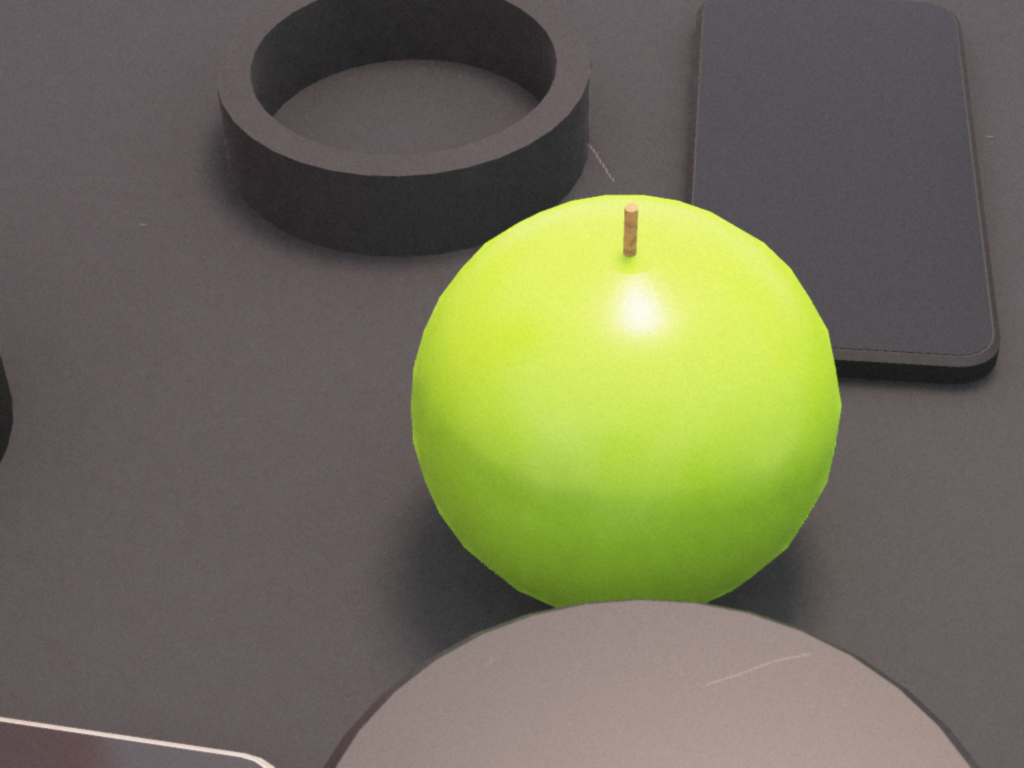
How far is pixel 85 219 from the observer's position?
0.467m

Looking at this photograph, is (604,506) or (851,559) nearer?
(604,506)

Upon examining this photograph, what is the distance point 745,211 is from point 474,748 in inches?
10.73

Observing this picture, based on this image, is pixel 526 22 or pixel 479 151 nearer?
pixel 479 151

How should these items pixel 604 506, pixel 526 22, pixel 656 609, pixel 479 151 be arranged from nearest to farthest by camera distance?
pixel 656 609 → pixel 604 506 → pixel 479 151 → pixel 526 22

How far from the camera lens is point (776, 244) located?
44.3cm

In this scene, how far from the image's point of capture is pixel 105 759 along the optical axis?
340mm

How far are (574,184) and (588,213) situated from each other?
0.127 metres

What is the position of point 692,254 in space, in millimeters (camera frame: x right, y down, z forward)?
(32, -23, 338)

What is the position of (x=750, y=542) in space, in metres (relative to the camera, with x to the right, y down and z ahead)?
(0.042, 0.028, 0.338)

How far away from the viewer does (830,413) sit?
1.133 ft

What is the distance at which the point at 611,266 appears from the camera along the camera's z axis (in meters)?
0.334

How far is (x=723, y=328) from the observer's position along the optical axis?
0.329m

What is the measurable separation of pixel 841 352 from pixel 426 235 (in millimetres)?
103

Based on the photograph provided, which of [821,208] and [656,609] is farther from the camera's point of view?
[821,208]

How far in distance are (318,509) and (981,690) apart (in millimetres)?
137

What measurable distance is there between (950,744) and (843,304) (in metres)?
0.238

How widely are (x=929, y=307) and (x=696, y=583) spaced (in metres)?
0.117

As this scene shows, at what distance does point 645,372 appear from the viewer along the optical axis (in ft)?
1.061

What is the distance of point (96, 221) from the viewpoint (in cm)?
46.6

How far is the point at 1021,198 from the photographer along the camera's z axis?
468 mm

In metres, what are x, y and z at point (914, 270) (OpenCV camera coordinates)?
(0.092, -0.026, 0.436)

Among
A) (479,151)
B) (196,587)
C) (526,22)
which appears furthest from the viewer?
(526,22)
